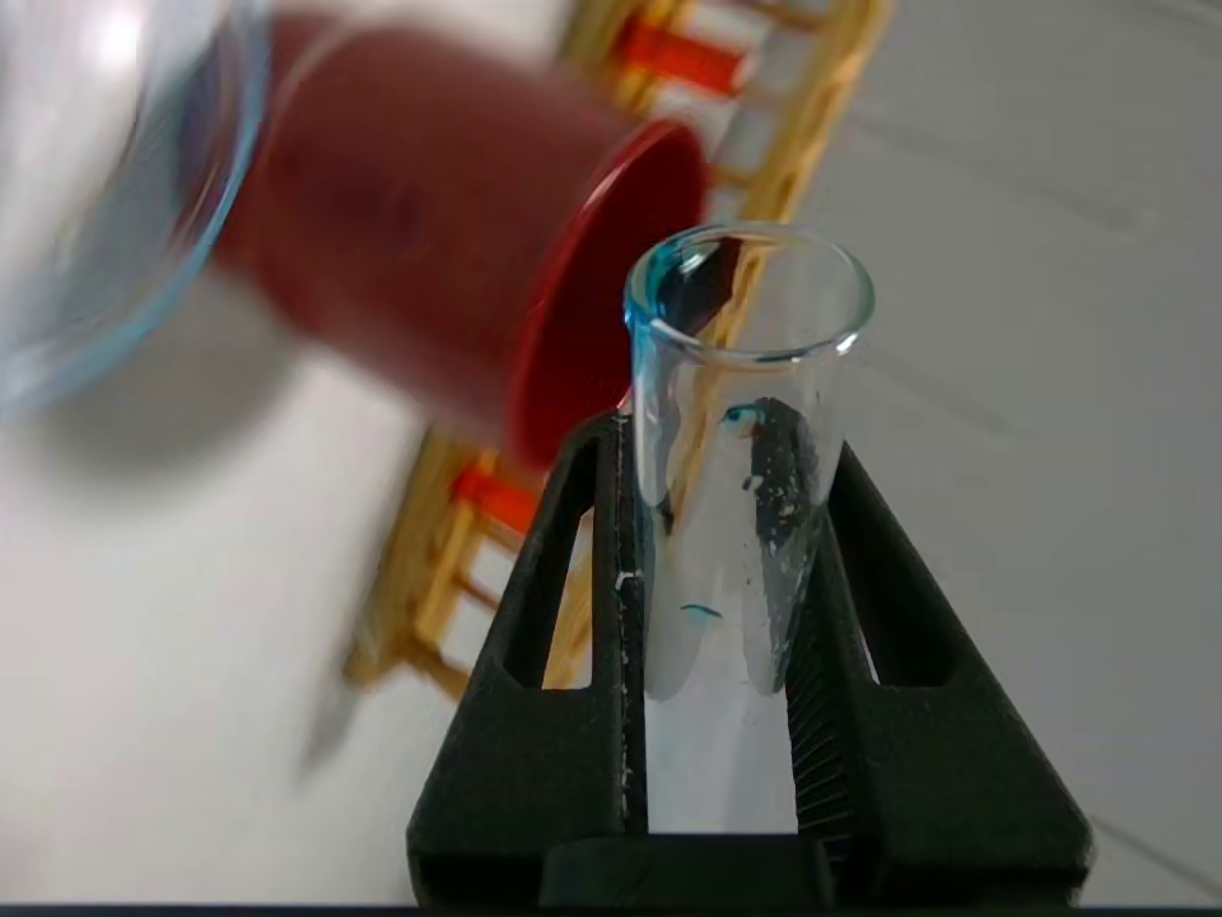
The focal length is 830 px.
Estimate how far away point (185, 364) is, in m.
0.20
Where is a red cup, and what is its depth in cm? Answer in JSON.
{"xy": [457, 201], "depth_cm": 14.2}
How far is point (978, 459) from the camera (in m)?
0.47
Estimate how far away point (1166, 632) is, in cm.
44.7
